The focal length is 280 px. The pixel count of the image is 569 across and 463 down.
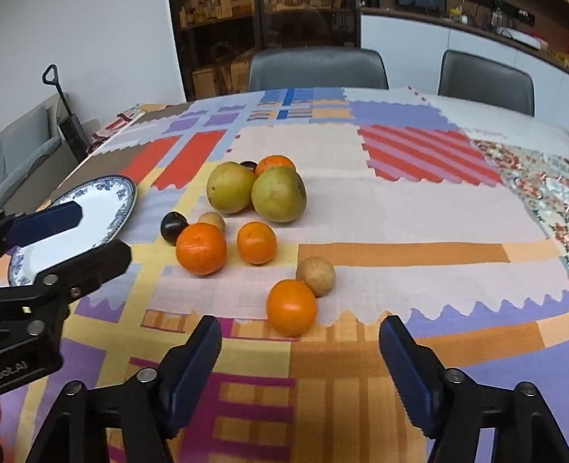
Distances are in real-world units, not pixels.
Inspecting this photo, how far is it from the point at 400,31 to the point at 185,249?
46.68 inches

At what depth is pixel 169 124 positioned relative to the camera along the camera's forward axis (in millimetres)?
536

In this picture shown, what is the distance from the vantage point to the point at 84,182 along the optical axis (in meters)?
0.39

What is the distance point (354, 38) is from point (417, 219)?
46.09 inches

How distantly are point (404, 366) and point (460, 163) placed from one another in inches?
13.43

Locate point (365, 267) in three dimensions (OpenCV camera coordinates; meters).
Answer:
(0.062, 0.028, 0.207)

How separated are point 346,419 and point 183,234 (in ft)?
0.56

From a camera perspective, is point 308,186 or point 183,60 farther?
point 183,60

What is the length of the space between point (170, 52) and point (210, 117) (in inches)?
49.84

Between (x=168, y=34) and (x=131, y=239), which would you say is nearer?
(x=131, y=239)

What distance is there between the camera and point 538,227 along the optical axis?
0.22 metres

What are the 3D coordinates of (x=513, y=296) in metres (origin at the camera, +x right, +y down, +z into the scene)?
(0.185, 0.050, 0.166)

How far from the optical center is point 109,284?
217 mm

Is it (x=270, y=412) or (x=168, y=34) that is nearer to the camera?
(x=270, y=412)

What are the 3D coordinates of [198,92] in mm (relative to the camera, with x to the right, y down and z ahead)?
(-453, -724, 1277)

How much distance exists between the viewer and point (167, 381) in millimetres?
69

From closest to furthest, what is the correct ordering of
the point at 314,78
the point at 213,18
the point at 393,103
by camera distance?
the point at 393,103 < the point at 314,78 < the point at 213,18

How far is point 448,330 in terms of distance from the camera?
158 mm

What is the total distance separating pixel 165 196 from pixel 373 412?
0.30m

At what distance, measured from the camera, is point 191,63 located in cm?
116.4

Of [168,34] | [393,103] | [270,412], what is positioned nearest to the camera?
[270,412]

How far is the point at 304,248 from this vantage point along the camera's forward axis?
0.23m

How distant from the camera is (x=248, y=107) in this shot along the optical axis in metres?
0.54
